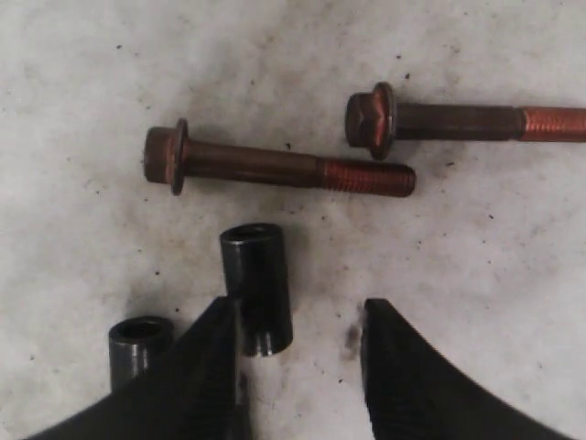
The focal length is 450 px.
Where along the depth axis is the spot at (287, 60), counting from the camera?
124 mm
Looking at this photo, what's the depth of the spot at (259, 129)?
128 mm
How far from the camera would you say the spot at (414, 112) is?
118 mm
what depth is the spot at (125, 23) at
121 mm
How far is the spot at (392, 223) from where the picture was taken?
135 mm
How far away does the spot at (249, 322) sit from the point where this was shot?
123 mm
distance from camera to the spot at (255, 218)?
133 mm
